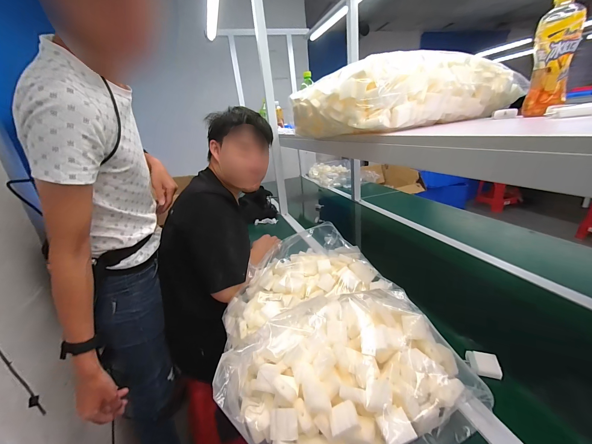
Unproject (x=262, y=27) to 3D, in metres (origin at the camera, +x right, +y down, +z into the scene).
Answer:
(-0.144, -0.829, 1.104)

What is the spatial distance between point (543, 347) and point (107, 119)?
55.09 inches

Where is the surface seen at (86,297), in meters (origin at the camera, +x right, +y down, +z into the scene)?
(-0.430, 0.154, 0.532)

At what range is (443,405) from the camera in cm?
37.6

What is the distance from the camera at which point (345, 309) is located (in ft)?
1.634

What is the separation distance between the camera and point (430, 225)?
1.436 m

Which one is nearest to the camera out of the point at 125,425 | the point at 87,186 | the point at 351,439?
the point at 351,439

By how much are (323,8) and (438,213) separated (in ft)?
6.618

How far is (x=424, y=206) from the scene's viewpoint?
1.479 metres

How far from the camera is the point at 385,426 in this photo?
1.129 ft

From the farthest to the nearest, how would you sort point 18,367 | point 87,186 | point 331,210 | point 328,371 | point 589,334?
point 331,210
point 589,334
point 18,367
point 87,186
point 328,371

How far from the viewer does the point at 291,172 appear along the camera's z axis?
2291mm

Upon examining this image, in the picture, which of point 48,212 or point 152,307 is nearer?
point 48,212

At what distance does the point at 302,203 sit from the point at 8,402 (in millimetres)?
1950

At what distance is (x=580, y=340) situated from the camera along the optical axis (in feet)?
2.408

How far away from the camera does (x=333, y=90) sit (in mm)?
554

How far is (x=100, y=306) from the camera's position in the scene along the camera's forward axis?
64.2 centimetres

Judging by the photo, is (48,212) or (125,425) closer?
(48,212)

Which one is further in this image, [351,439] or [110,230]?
[110,230]

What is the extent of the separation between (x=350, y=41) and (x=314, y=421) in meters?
1.440

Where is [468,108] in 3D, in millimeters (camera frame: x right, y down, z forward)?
(423, -278, 635)

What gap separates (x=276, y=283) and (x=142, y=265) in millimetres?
372

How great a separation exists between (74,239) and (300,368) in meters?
0.488
